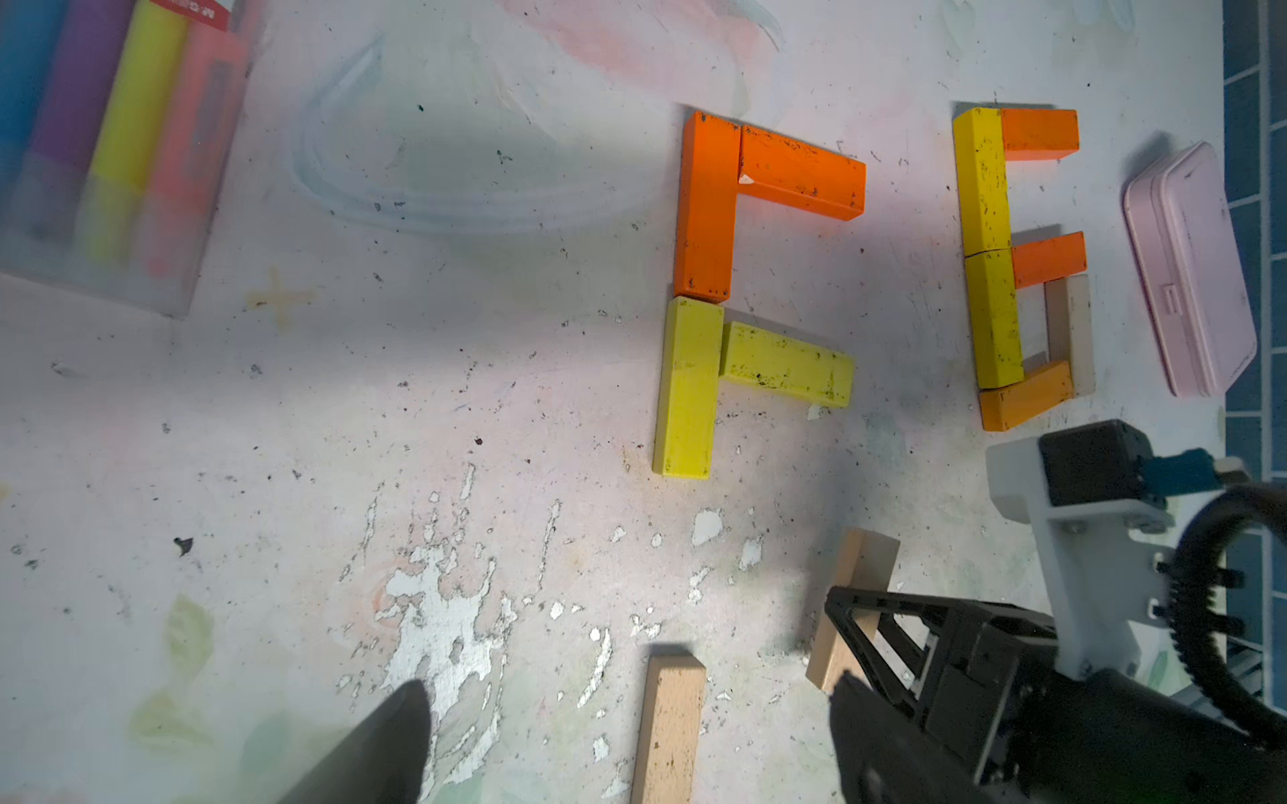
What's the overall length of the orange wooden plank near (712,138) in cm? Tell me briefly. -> 9.3 centimeters or so.
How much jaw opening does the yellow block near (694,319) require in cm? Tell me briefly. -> I'd estimate 3.2 centimeters.
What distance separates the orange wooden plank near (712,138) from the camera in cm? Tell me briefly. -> Estimated at 24.2 centimeters.
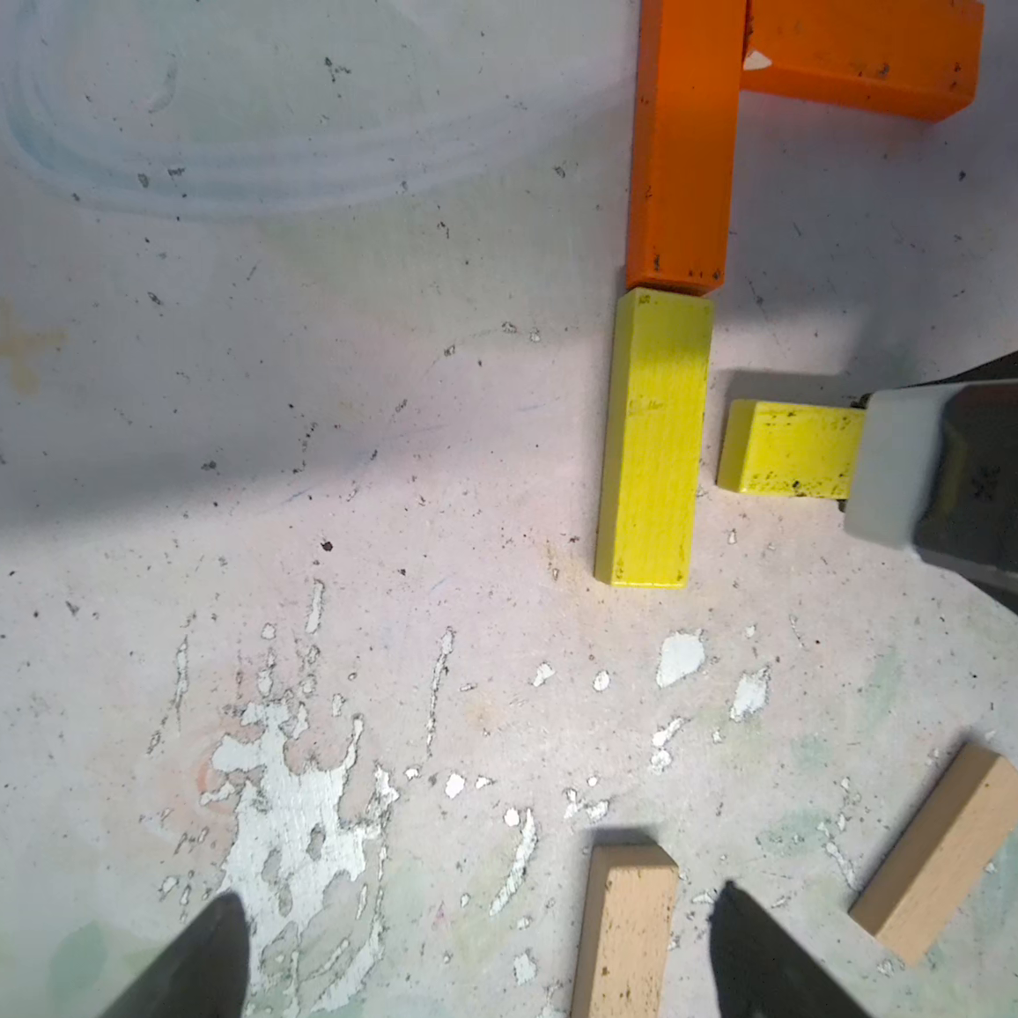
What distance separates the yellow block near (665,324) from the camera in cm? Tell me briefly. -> Estimated at 18.8 centimeters.
